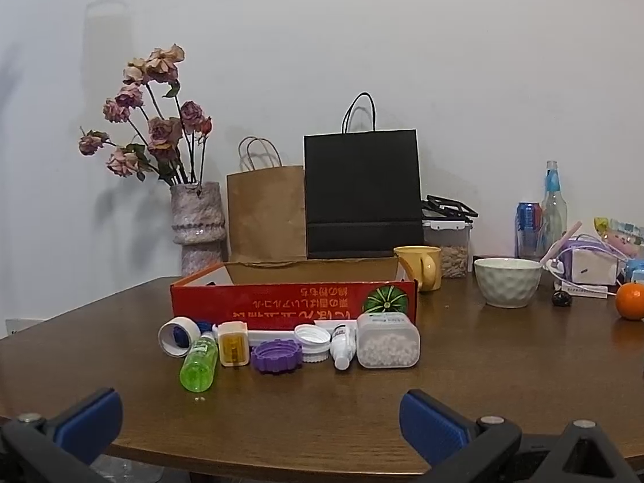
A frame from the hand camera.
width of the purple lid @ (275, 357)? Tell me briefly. Maybe 54 millimetres.
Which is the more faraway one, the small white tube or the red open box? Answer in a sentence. I'd go with the red open box.
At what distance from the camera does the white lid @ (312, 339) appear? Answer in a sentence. It's roughly 461 millimetres from the lens.
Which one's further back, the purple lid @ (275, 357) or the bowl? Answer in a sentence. It's the bowl.
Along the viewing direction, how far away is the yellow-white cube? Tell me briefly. Maybe 461 millimetres.
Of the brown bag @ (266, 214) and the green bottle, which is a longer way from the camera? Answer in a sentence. The brown bag is the farther one.
